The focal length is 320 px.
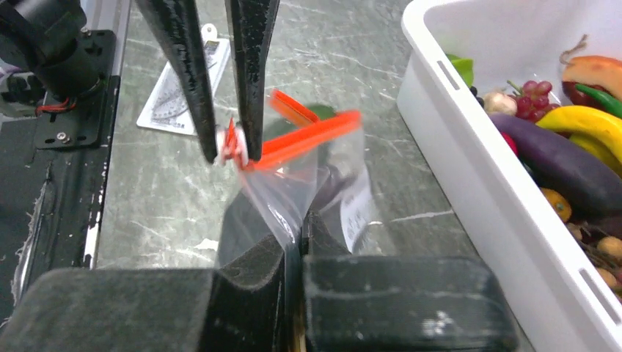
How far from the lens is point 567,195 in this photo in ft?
1.11

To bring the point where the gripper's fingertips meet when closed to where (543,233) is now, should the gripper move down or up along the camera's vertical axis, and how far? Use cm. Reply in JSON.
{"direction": "down", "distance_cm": 2.5}

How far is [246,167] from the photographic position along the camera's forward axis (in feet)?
0.40

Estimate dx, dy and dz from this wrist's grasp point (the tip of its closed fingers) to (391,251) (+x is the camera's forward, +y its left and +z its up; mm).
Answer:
(219, -92, -70)

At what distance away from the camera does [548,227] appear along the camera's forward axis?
0.779ft

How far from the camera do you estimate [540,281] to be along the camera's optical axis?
0.28m

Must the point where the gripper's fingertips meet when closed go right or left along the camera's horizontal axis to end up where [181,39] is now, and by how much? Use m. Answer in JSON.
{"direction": "left", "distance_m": 0.031}

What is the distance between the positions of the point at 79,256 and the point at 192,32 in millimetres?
355

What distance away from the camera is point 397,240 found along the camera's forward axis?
1.226ft

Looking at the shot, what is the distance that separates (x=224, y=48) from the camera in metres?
0.48

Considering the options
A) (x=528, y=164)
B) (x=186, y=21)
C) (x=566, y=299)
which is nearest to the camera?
(x=186, y=21)

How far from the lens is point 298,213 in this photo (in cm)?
12.6

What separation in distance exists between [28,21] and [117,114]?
0.13 m

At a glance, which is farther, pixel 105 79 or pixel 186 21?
pixel 105 79

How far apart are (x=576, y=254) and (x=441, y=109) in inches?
6.96

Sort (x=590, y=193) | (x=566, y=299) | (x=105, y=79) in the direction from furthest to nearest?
(x=105, y=79) → (x=590, y=193) → (x=566, y=299)

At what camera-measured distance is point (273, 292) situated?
55 mm

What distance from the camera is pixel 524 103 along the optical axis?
1.396 ft

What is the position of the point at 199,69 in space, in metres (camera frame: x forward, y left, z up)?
(0.092, 0.034, 0.031)

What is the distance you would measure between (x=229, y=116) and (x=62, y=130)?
0.20 metres

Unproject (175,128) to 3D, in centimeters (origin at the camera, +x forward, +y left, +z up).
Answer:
(41.1, 18.3, 5.9)

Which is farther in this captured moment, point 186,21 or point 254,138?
point 254,138

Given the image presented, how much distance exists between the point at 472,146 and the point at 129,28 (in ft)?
1.69

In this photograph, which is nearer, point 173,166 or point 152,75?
point 173,166

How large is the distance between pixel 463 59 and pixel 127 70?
1.502 ft

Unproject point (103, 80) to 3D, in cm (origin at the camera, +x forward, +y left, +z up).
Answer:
(42.6, 28.8, 12.7)

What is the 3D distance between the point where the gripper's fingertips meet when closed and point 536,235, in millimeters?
200
